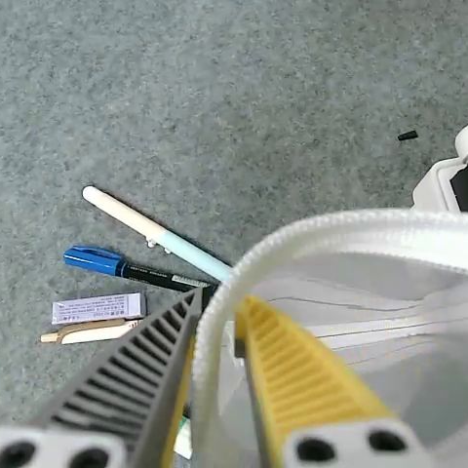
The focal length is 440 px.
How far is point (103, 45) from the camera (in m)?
0.353
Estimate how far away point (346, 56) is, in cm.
33.3
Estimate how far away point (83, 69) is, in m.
0.349
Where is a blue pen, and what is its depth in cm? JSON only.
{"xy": [129, 266], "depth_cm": 29.9}
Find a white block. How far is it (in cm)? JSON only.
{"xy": [99, 308], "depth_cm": 28.6}
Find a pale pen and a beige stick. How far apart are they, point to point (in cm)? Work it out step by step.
Pale pen: at (152, 235), depth ~ 30.5 cm
Beige stick: at (90, 334), depth ~ 28.9 cm
Difference across the image ~ 7.4 cm
Depth difference = 30.5 - 28.9 = 1.6 cm
Distance = sqrt(difference across the image**2 + depth difference**2) = sqrt(7.4**2 + 1.6**2) = 7.6 cm
